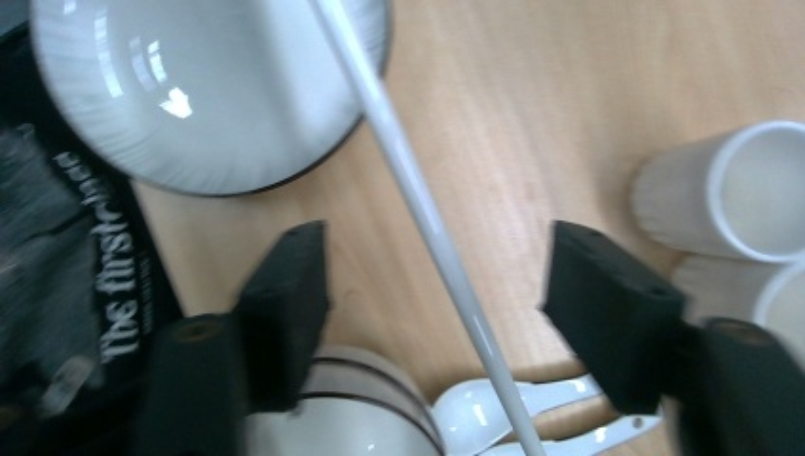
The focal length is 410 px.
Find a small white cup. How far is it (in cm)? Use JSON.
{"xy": [750, 185], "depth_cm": 21.5}
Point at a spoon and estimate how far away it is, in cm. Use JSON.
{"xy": [473, 424], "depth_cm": 23.7}
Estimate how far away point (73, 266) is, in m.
0.27
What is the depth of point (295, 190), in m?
0.24
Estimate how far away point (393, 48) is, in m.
0.24
